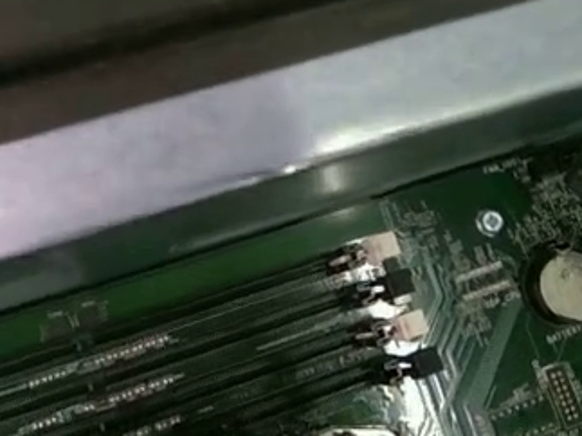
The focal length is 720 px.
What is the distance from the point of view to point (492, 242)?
0.213m

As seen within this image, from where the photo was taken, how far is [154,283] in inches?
7.38

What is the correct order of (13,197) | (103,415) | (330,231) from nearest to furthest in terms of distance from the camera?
(13,197)
(103,415)
(330,231)

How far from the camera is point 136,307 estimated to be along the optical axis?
0.185 meters

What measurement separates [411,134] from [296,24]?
1.0 centimetres

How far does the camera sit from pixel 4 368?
0.575 ft

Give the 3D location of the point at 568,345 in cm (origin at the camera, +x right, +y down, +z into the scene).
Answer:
(7.9, 3.6, 21.3)

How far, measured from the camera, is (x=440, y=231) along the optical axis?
0.689 feet

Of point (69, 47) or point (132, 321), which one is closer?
point (69, 47)

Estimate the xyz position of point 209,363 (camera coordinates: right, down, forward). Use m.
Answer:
(-0.021, 0.038, 0.187)

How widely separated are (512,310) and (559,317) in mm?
13

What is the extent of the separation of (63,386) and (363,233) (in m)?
0.090

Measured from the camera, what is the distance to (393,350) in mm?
192

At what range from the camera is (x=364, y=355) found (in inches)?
7.68

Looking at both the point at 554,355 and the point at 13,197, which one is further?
the point at 554,355

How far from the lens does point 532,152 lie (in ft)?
0.726

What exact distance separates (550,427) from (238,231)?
10.3 cm
